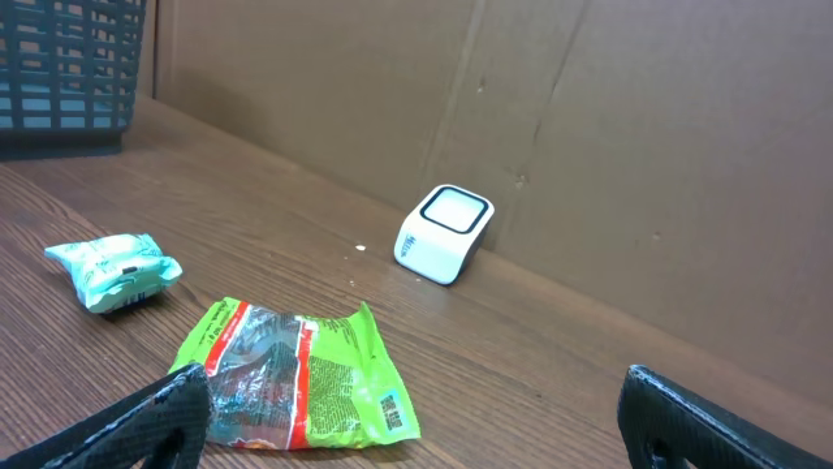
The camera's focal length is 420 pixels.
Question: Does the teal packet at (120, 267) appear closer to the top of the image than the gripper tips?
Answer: Yes.

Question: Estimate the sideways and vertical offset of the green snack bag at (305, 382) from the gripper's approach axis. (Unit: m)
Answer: You'd move 0.075 metres left and 0.143 metres down.

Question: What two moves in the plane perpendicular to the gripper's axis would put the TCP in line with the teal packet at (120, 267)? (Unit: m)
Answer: Go 0.229 metres left and 0.089 metres down.

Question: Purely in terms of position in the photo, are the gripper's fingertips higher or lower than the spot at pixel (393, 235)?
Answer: The gripper's fingertips are lower in the photo.

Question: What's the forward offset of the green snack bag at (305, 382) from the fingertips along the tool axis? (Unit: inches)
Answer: 5.9 inches forward.

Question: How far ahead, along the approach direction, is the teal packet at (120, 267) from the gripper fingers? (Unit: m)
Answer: Estimated 0.211 metres.

